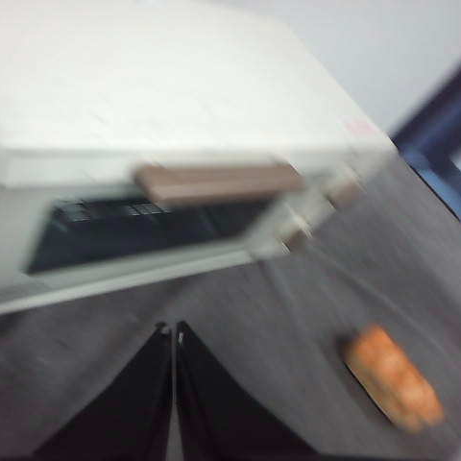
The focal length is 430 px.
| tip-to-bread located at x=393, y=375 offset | right by 9 inches, down by 9 inches, forward by 11 inches |
